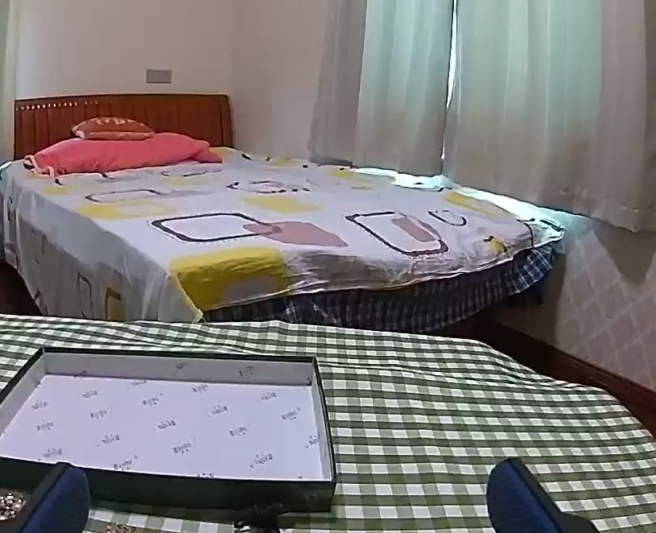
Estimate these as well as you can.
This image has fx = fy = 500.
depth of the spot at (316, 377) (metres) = 0.522
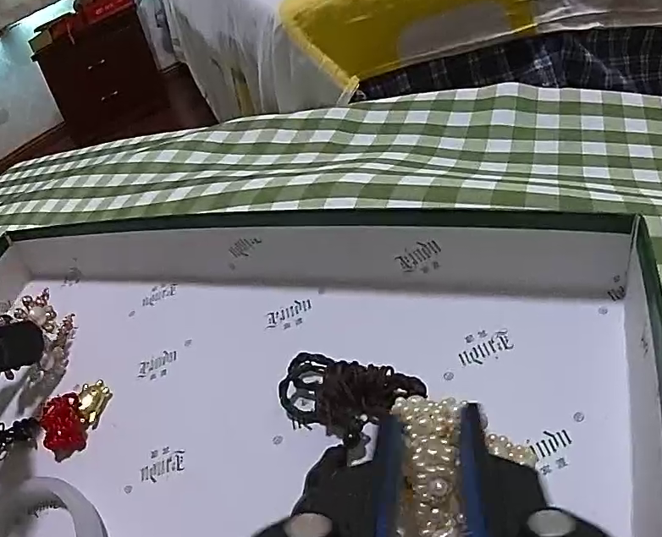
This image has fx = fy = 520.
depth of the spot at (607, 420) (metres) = 0.133
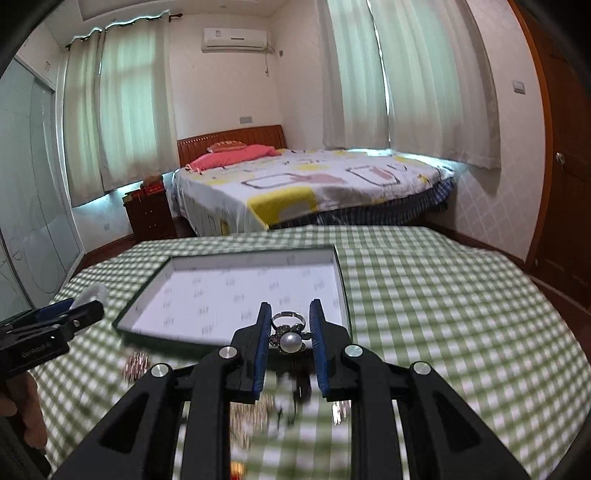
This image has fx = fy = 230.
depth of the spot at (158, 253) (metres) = 0.528
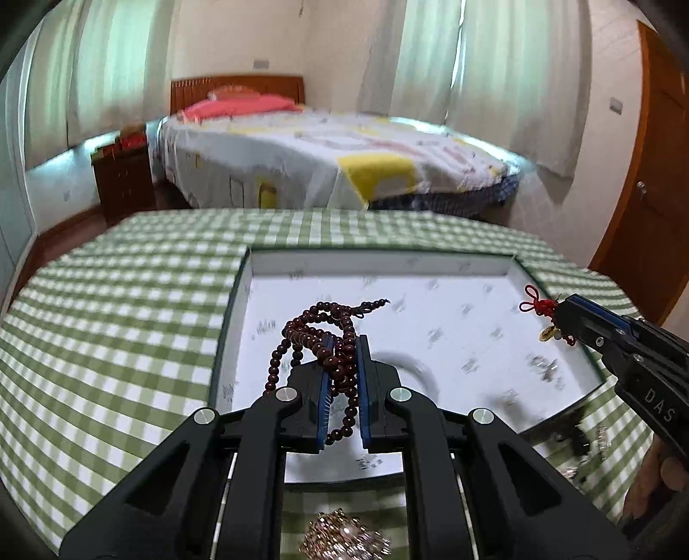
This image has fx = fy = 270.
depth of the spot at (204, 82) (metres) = 1.550
